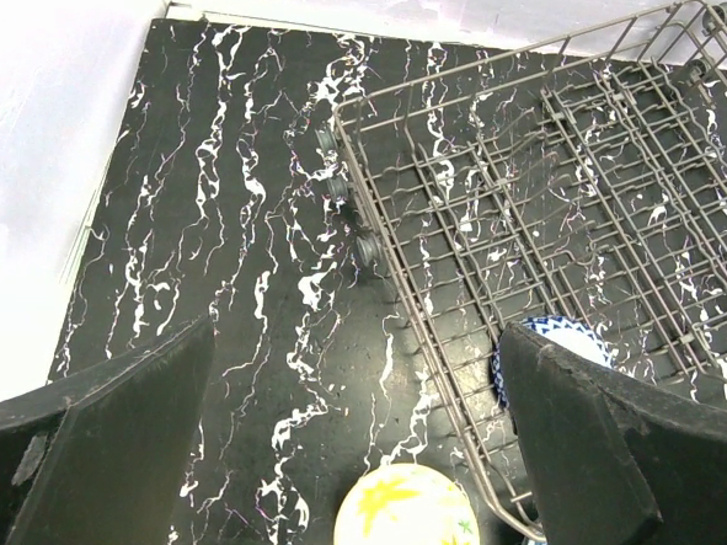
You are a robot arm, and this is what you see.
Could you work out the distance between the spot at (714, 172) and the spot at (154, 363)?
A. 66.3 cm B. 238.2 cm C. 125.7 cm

A

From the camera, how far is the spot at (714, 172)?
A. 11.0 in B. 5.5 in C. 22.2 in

C

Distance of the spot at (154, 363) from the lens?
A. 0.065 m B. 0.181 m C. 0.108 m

C

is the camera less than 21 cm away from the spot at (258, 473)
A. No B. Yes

A

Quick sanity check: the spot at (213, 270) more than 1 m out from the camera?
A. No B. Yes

A

